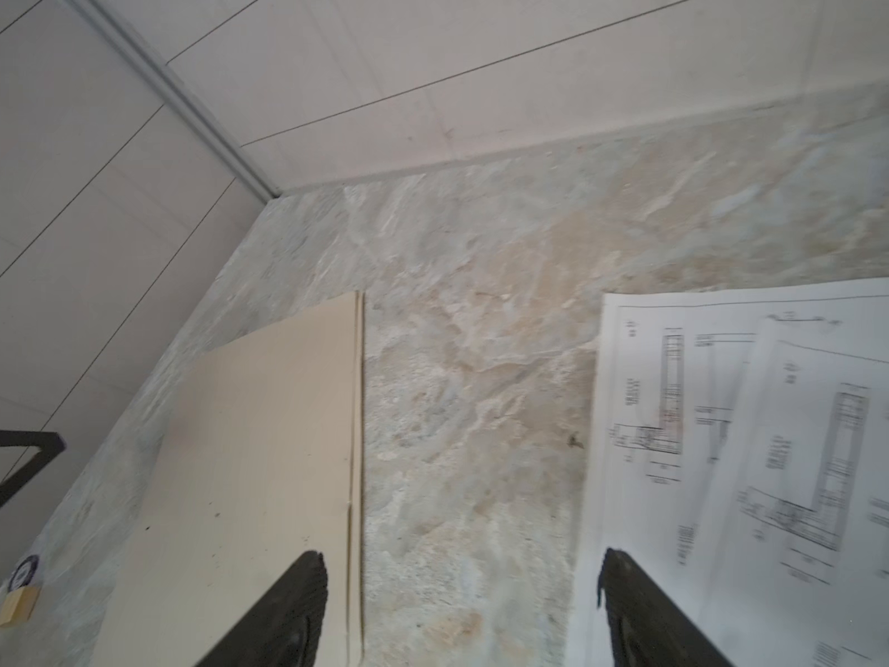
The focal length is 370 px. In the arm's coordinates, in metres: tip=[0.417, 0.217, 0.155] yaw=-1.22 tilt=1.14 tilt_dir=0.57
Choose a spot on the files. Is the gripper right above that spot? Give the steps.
Files: pixel (813, 433)
Going straight down, the gripper lands at: (571, 599)
Offset right in the picture: about 0.130 m
Offset up in the picture: about 0.062 m
Picture right, in the arm's axes = (cos(yaw), sin(yaw)) = (cos(-1.22), sin(-1.22)) = (0.344, -0.939)
Picture up, in the arm's axes = (-sin(yaw), cos(yaw)) = (0.939, 0.344)
Move = offset right * picture right + offset up * picture up = 0.130 * (0.344, -0.939) + 0.062 * (0.939, 0.344) = (0.103, -0.101) m
Target = tip + move = (0.417, 0.217) + (0.103, -0.101) = (0.520, 0.116) m
Length of the move = sqrt(0.103^2 + (-0.101)^2) = 0.144 m
Lined up (within 0.02 m)? 0.144 >= 0.02, so no
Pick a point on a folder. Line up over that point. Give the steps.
Folder: pixel (259, 461)
Going straight down, the gripper lands at: (571, 599)
Offset right in the picture: about -0.270 m
Offset up in the picture: about 0.111 m
Picture right, in the arm's axes = (cos(yaw), sin(yaw)) = (cos(-1.22), sin(-1.22)) = (0.344, -0.939)
Picture up, in the arm's axes = (-sin(yaw), cos(yaw)) = (0.939, 0.344)
Move = offset right * picture right + offset up * picture up = -0.270 * (0.344, -0.939) + 0.111 * (0.939, 0.344) = (0.011, 0.292) m
Target = tip + move = (0.417, 0.217) + (0.011, 0.292) = (0.428, 0.509) m
Length of the move = sqrt(0.011^2 + 0.292^2) = 0.292 m
Lined up before moving (within 0.02 m)? 0.292 >= 0.02, so no
